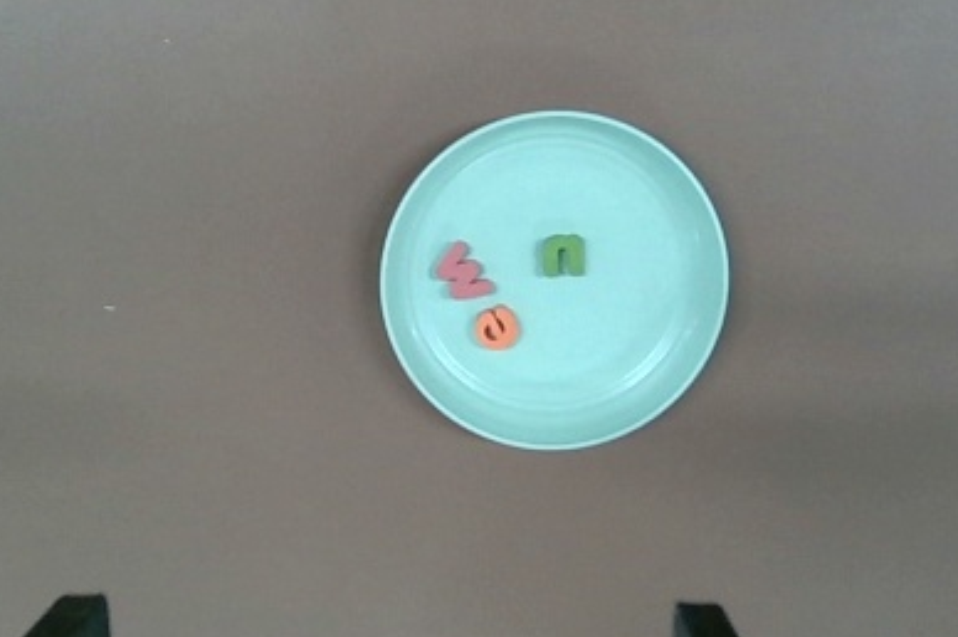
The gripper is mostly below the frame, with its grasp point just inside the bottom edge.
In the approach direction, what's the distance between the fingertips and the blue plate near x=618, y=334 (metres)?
0.407 m

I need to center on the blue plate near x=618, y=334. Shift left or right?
right

